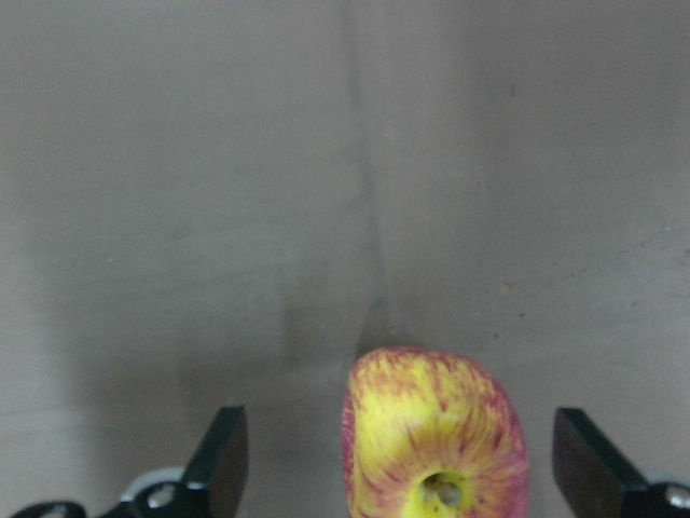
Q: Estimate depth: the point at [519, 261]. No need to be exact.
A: About 18 cm from the camera.
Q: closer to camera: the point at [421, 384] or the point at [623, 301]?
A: The point at [421, 384] is nearer the lens.
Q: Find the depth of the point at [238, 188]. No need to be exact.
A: 17 cm, roughly.
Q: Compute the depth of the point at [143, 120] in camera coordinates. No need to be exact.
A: Close to 17 cm.
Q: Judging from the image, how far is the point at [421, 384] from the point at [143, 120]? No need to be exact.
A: Estimated: 12 cm.
